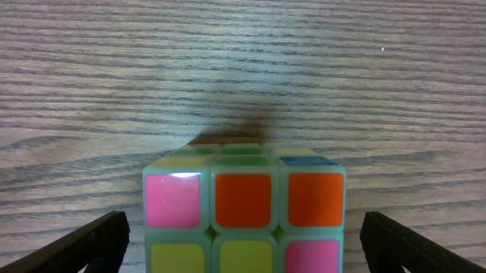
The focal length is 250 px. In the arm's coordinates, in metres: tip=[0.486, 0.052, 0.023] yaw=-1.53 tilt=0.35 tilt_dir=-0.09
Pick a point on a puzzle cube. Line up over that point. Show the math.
Puzzle cube: at (244, 199)
Going straight down, the gripper lands at: (240, 225)
Gap right in the picture ≈ 0.000 m
Gap up in the picture ≈ 0.020 m
Picture right, in the arm's axes = (cos(yaw), sin(yaw)) = (cos(-1.53), sin(-1.53)) = (0.041, -0.999)
Picture up, in the arm's axes = (-sin(yaw), cos(yaw)) = (0.999, 0.041)
Move = gap right × picture right + gap up × picture up = 0.000 × (0.041, -0.999) + 0.020 × (0.999, 0.041) = (0.020, 0.001) m
New position = tip + move = (0.486, 0.052) + (0.020, 0.001) = (0.506, 0.053) m
Length of the move = √(0.020² + 0.001²) = 0.02002 m
Lined up before the move (within 0.02 m)? 0.02002 ≥ 0.02, so no
